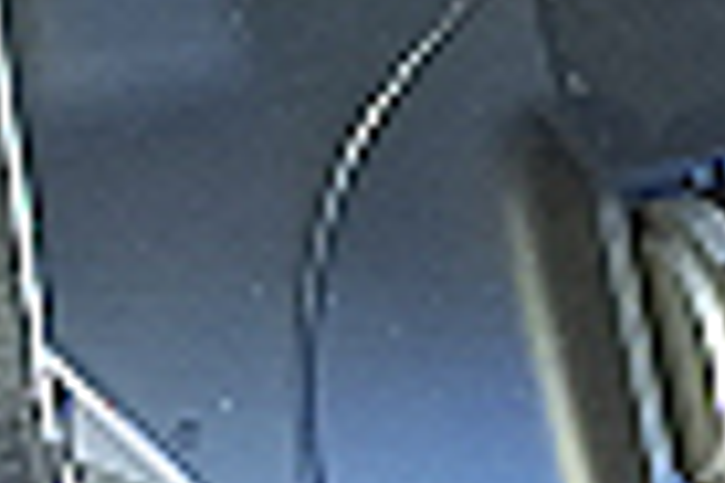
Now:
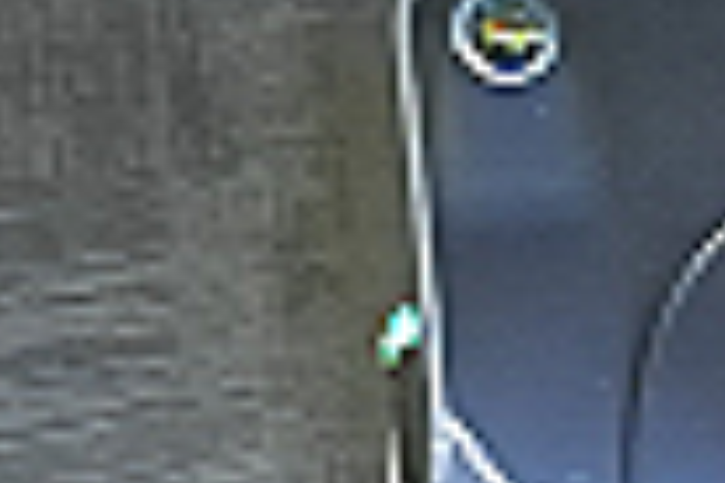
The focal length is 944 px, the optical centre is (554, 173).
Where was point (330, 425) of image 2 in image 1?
hidden
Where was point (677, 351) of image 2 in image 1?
[347, 246]
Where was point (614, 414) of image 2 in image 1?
[277, 327]
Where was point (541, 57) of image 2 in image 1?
out of view
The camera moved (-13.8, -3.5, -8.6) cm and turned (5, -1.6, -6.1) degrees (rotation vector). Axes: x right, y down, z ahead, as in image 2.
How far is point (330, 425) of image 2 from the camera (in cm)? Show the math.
In image 1: hidden, so can't triangulate
Estimated depth ≈ 70.8 cm
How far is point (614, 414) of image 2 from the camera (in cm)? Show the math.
In image 1: (277, 327)
Lens distortion: small
Corrected for the turn = (277, 327) rotated by (-5, 1.6, 6.1) degrees = (282, 382)
Shift in x = 282 - 614 = -332 px
Pixels from centre = 282 - 554 = -272 px
Depth = (focal length * move right - pixels from centre * move ahead) / shift = (944 * (-13.8) - (-272) * (-8.6)) / (-332) = (-13027.2 - 2339.2) / (-332) = -15366.4 / (-332) = 46.3 cm
